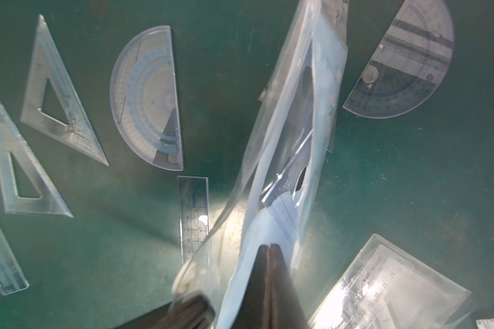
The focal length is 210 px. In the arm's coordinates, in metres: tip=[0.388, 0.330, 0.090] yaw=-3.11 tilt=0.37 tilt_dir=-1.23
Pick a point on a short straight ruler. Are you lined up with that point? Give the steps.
Short straight ruler: pixel (192, 212)
Spot straight below the gripper: (278, 196)
Gap right in the picture ≈ -0.074 m
Gap up in the picture ≈ -0.017 m
Picture right, in the arm's axes = (cos(yaw), sin(yaw)) = (cos(-3.11), sin(-3.11)) = (-1.000, -0.032)
Picture up, in the arm's axes = (-sin(yaw), cos(yaw)) = (0.032, -1.000)
Move = gap right * picture right + gap up * picture up = -0.074 * (-1.000, -0.032) + (-0.017) * (0.032, -1.000) = (0.073, 0.019) m
New position = tip + move = (0.388, 0.330) + (0.073, 0.019) = (0.461, 0.349) m
Length of the move = sqrt(0.073^2 + 0.019^2) = 0.075 m
Lined up (within 0.02 m)? 0.075 >= 0.02, so no
